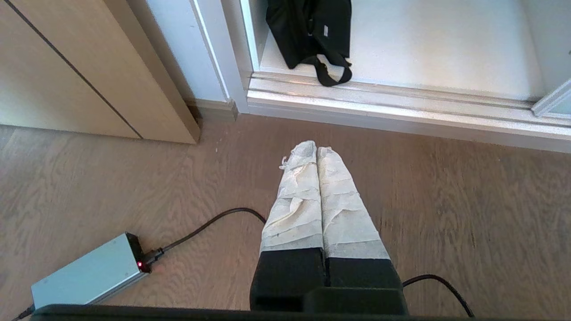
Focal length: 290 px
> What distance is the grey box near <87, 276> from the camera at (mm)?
I'd say 636 mm.
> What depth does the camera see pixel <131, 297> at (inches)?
26.2 in, roughly.
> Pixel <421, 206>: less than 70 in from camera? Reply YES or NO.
YES
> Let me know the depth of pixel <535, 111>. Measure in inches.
About 29.3 in from the camera.
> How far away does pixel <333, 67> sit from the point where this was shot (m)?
Approximately 0.806 m.
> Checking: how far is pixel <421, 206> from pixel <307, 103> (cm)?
About 40.4 cm.
